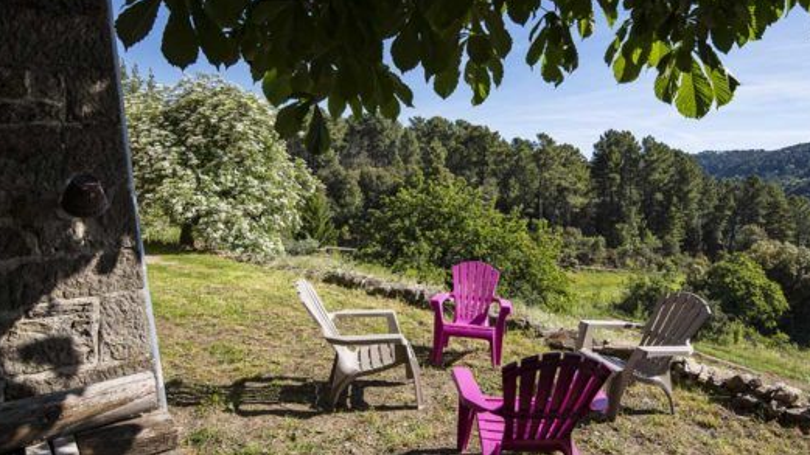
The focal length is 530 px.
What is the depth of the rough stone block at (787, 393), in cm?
406.2
